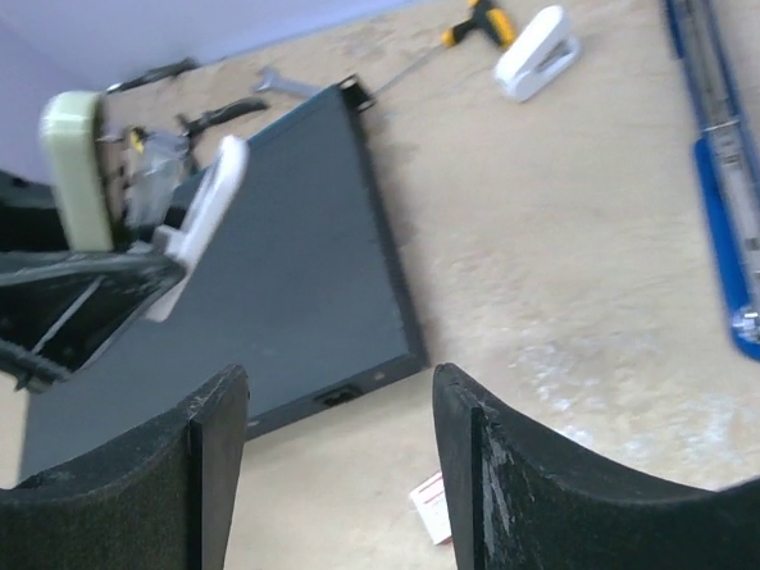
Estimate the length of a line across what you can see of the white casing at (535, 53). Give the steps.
Actual size ≈ 4.5 cm
Edges: (520, 33), (555, 77)
Apparent size = √((555 − 520)² + (77 − 33)²) = 56 px
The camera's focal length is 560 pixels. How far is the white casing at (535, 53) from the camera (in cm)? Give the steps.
Distance from the camera = focal length × actual size ÷ apparent size = 560 × 4.5 ÷ 56 = 45.0 cm
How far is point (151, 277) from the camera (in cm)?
23.0
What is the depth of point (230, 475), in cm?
12.4
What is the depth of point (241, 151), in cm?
22.0
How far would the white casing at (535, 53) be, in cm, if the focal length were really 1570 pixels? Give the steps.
Distance from the camera = focal length × actual size ÷ apparent size = 1570 × 4.5 ÷ 56 = 126.2 cm
